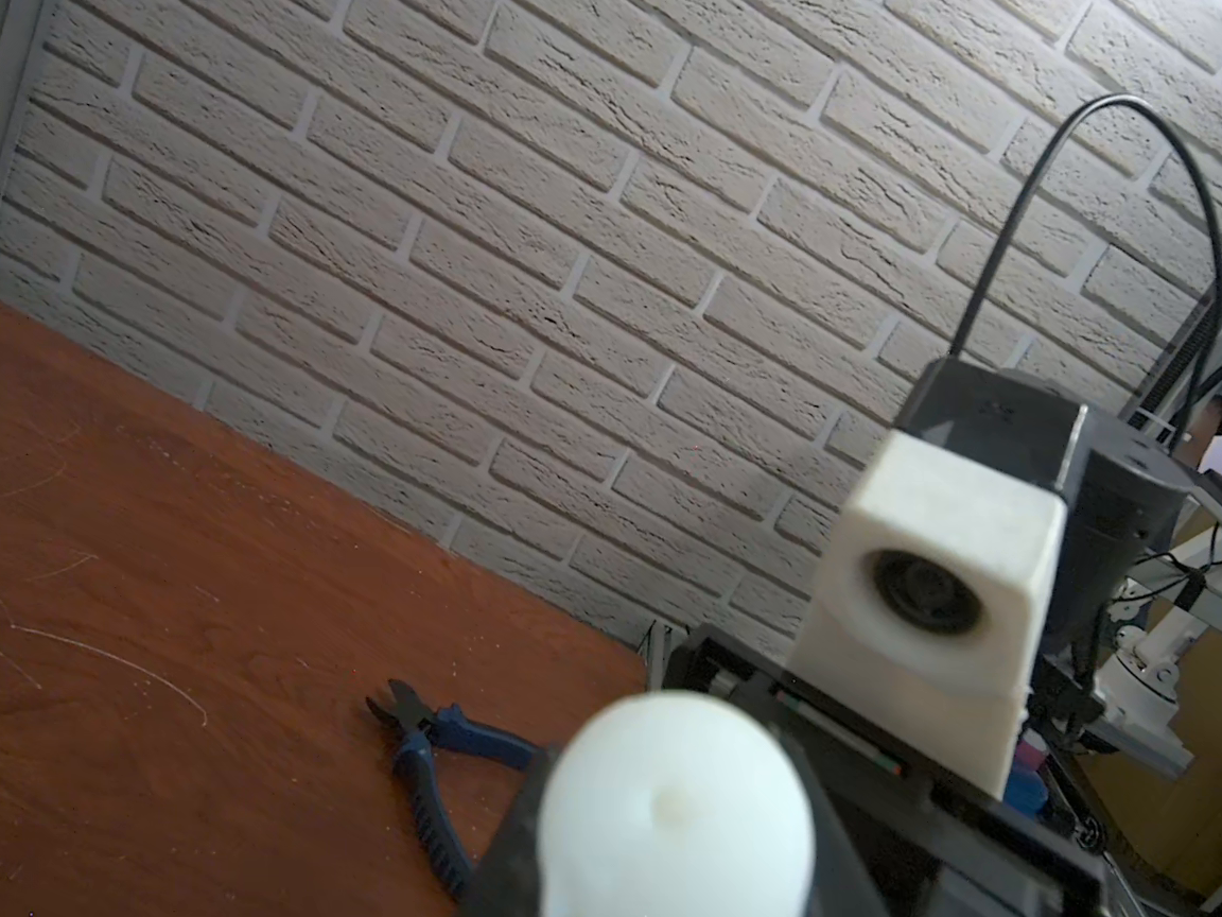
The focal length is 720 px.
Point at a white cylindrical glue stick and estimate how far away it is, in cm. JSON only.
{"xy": [676, 822], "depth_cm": 6.2}
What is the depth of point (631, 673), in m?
0.649
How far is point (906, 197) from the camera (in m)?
0.620
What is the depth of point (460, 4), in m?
0.594
